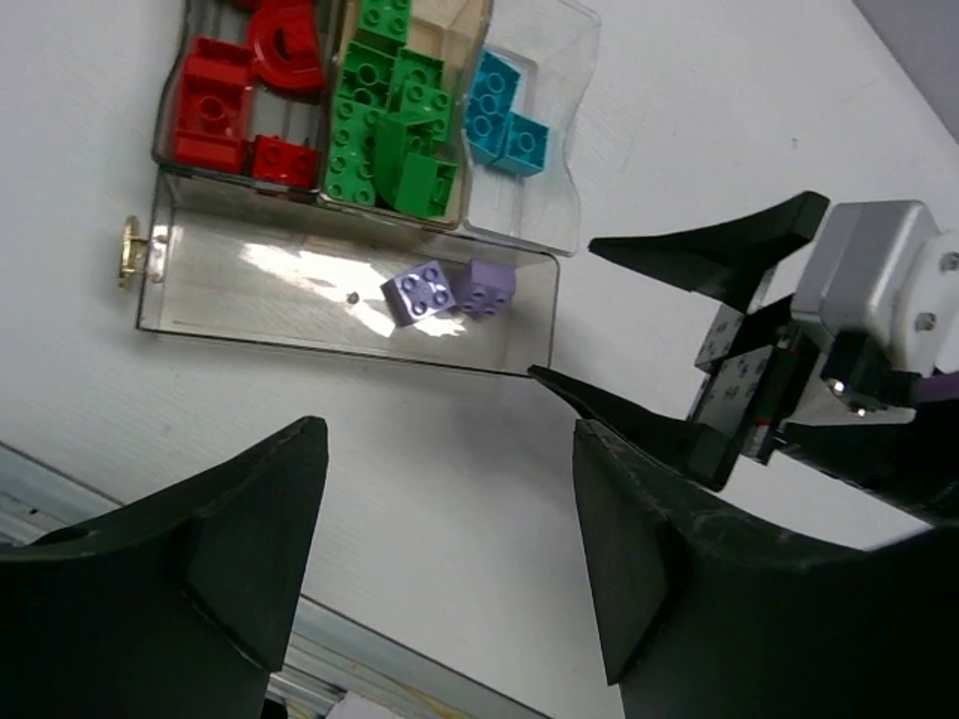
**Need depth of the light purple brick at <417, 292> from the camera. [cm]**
Depth: 37.2 cm.

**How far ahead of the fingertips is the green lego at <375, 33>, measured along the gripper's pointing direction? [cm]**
Close to 30.4 cm.

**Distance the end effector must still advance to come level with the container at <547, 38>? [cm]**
36.9 cm more.

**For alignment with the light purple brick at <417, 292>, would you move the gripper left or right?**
Left, judging by the image.

